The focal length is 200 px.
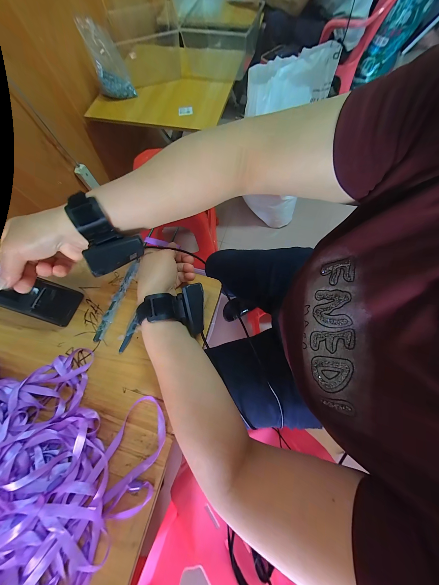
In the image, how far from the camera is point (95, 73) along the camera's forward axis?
0.89m

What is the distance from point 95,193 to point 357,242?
0.30 m

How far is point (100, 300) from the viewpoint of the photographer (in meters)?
0.34

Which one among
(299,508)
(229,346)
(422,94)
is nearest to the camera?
(422,94)

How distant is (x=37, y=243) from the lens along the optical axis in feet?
0.77

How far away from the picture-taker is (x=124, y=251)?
25.9cm

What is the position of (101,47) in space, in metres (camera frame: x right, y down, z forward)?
(-0.488, -1.019, 0.825)

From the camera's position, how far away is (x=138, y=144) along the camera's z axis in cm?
107.5

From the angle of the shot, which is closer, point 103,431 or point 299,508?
point 299,508

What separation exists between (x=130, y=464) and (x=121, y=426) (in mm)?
48

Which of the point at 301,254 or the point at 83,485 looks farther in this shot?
the point at 301,254

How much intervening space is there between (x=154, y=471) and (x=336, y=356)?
272 mm

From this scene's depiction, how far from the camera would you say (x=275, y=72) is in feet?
2.50

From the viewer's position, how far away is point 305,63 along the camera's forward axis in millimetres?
750

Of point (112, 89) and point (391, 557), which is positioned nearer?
point (391, 557)

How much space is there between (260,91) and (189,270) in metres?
0.80

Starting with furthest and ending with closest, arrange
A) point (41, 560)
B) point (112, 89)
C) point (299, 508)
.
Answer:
1. point (112, 89)
2. point (41, 560)
3. point (299, 508)

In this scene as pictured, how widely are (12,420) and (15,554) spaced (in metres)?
0.13

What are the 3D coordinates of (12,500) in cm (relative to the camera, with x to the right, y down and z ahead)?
(-23.1, 23.2, 22.2)

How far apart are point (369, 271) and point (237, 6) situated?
5.645ft

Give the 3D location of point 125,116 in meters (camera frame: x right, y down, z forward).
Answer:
(-0.455, -0.856, 0.965)

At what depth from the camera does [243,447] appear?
23.0 cm

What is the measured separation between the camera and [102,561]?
8.70 inches
